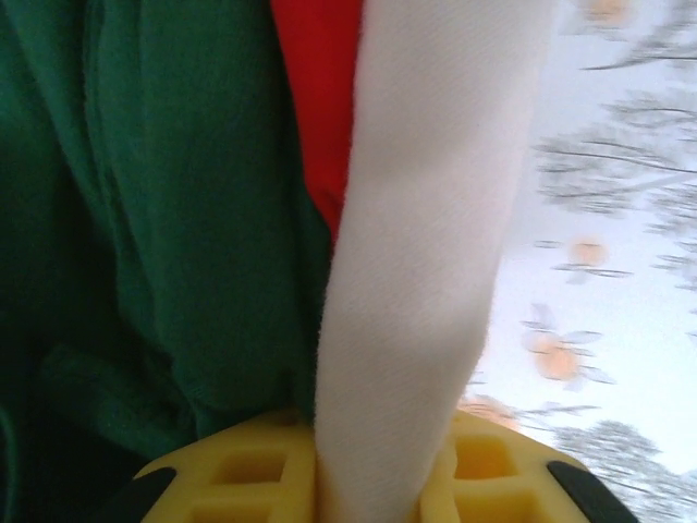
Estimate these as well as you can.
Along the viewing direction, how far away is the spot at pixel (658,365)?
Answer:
5.9 in.
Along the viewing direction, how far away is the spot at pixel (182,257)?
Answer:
2.9 in.
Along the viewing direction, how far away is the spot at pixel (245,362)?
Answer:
3.0 in.
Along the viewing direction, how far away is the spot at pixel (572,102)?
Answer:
6.3 in.
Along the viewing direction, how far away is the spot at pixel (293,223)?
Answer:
3.0 in.
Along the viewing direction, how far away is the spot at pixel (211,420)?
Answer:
3.2 in.
